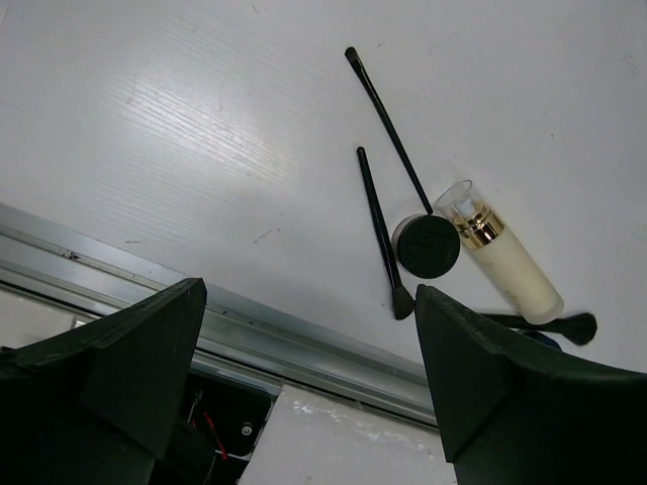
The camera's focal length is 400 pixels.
* **range offset the surface at column 646, row 325 behind the tube at column 505, row 268:** 8.2 cm
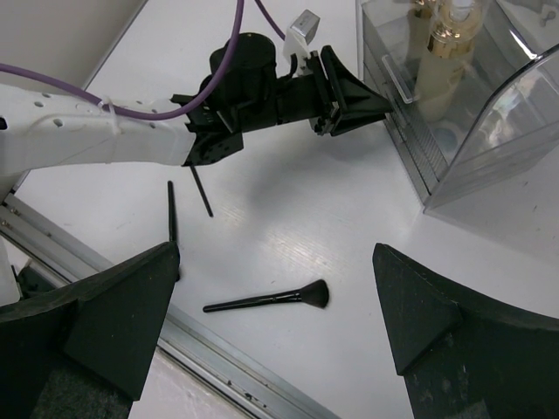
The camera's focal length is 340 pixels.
* **range offset the surface at column 59, row 230 behind the surface at column 412, row 175:** 13.2 cm
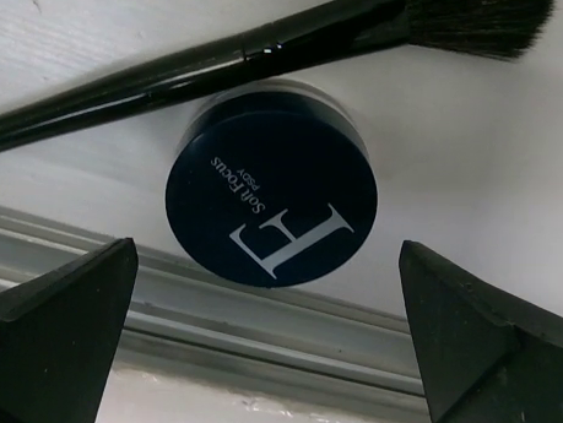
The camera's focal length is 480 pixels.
* **range offset the surface at column 298, row 282 behind the fluffy brush at column 249, row 48:** 2.6 cm
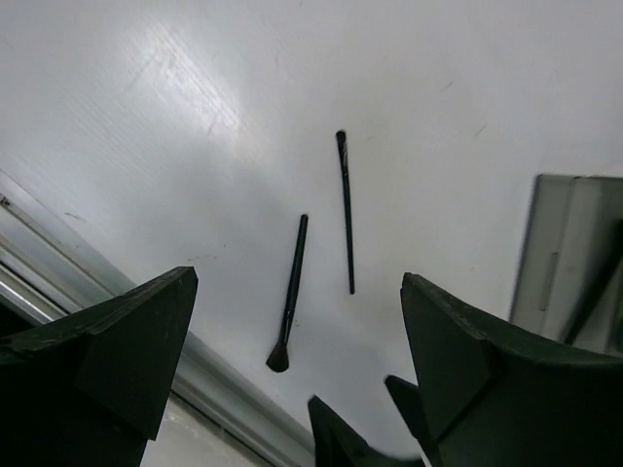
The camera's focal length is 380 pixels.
* **range offset the surface at column 516, row 295 behind the surface at column 212, row 258:** 10.3 cm
